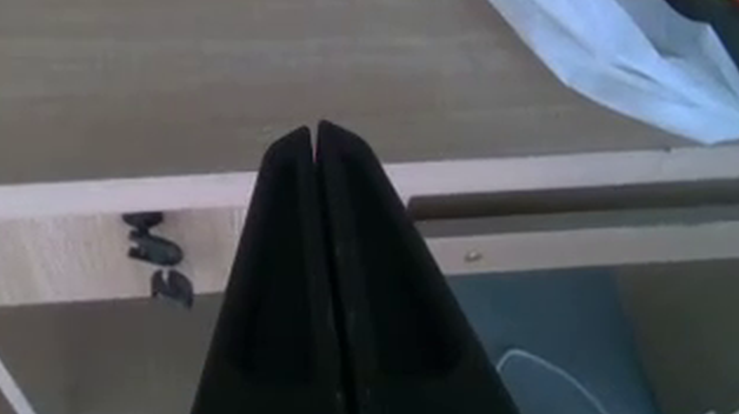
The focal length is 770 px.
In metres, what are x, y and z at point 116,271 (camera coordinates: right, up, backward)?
(-0.145, -0.037, -0.422)

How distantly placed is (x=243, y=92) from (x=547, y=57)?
0.160 metres

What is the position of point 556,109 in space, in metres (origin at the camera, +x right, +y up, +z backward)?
(0.092, 0.050, -0.408)

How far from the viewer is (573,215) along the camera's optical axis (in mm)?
482

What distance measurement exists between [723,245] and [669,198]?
6.1cm

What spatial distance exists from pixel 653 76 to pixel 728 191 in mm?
129

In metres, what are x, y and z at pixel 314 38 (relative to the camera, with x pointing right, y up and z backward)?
(-0.031, 0.090, -0.410)

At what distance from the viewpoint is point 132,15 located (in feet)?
1.302

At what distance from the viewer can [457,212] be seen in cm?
46.5

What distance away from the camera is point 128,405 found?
863 mm

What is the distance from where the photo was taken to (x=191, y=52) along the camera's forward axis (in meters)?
0.390

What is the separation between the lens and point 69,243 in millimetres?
388

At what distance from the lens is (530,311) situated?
1128 millimetres

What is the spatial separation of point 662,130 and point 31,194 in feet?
1.014

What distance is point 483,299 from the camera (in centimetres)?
113.0

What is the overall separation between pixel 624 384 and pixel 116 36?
0.909 m

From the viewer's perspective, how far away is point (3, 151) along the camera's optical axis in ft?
1.104

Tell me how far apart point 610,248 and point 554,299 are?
0.662m
